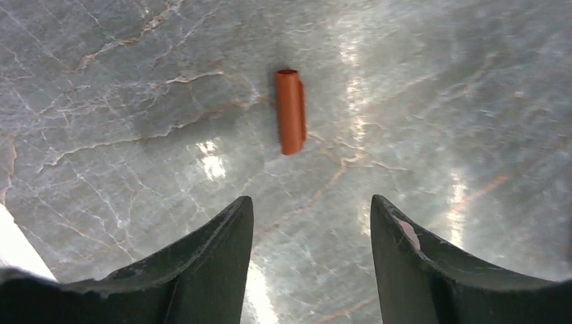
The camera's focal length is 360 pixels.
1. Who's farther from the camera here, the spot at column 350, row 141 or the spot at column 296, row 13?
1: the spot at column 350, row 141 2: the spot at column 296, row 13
1
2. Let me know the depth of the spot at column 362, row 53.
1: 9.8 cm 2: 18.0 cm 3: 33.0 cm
2
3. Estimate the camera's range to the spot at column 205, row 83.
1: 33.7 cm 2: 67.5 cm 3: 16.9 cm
3
